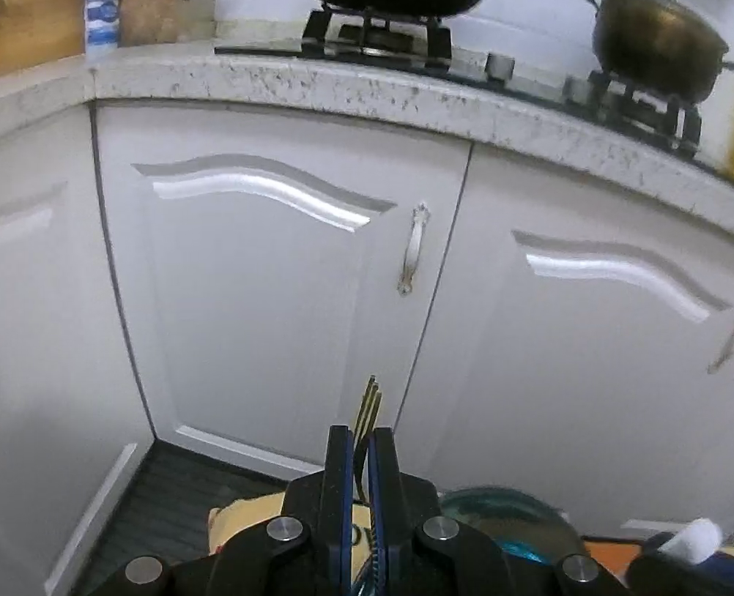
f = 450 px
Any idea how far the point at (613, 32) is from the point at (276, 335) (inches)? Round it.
27
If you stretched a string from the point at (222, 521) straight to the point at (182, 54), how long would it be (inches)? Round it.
21
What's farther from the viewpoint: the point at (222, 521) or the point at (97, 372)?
point at (97, 372)
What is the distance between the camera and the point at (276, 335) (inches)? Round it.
24
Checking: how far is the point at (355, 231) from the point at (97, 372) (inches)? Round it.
18
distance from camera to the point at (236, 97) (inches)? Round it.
16
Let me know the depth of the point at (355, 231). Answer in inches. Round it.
19
